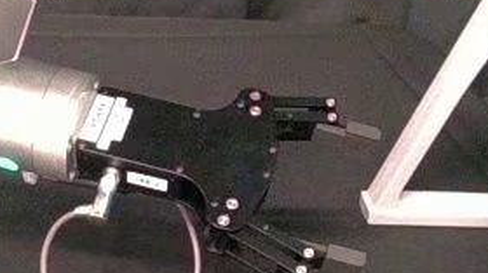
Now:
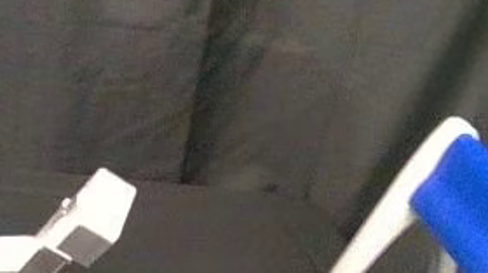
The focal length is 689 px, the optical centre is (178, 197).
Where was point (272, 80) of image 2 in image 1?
out of view
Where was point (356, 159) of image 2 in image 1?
out of view
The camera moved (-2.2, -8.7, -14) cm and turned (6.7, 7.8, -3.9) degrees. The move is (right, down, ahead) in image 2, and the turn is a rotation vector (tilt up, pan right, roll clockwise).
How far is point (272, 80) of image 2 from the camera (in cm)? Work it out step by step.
Same point in image 1: out of view, so can't triangulate
Depth by eye ~ 88.0 cm
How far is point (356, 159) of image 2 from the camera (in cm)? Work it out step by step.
Same point in image 1: out of view, so can't triangulate
Depth by eye ~ 93.1 cm
